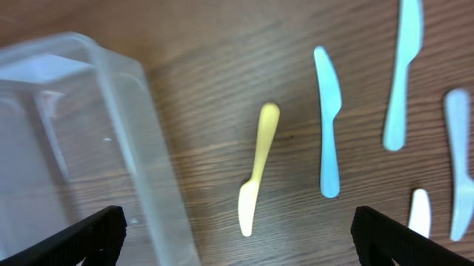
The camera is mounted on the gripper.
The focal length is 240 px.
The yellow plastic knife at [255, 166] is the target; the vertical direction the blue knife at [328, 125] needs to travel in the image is down.
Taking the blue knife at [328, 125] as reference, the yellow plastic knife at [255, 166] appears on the left side in the photo.
